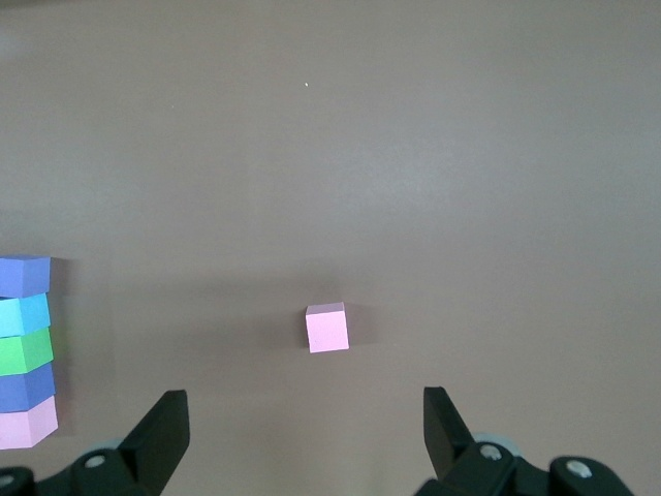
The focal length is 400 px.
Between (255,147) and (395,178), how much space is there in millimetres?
231

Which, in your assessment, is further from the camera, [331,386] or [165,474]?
[331,386]

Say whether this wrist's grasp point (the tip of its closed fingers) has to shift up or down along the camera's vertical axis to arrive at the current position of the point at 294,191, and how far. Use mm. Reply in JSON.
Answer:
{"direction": "up", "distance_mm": 154}

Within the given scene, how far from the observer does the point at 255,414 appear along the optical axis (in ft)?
2.246

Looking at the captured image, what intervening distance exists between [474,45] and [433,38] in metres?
0.066

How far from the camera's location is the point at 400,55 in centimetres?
63.0

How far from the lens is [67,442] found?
69.6 cm

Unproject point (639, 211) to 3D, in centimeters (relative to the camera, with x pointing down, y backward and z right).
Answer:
(-6.2, -64.3, 49.8)

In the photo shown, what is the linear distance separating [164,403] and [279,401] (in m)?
0.580

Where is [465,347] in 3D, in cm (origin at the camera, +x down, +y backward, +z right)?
(16.5, -66.9, 22.2)

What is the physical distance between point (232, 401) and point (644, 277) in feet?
2.360

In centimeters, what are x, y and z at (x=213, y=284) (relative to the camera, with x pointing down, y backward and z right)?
(5.9, -66.7, -20.0)

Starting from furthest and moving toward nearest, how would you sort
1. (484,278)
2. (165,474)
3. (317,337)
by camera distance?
(484,278)
(317,337)
(165,474)

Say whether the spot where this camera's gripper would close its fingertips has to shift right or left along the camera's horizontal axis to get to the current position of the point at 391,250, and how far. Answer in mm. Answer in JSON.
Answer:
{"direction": "right", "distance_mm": 107}

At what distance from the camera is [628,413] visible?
67.2 cm

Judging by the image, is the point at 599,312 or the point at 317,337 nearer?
the point at 317,337

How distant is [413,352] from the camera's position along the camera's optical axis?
2.201 feet

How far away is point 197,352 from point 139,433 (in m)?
0.599

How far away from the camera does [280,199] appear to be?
0.653 meters

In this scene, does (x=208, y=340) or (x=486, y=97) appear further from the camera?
(x=208, y=340)

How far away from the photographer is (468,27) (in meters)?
0.625

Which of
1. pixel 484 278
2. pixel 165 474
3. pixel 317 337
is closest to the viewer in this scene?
pixel 165 474

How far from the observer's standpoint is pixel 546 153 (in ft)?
2.096

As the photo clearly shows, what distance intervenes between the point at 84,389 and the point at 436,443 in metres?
0.743

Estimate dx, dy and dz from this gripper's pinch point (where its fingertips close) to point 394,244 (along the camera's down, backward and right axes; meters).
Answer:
(-0.068, -0.492, 0.111)

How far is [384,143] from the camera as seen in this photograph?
64.3cm

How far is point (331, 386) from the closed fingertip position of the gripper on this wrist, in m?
0.543
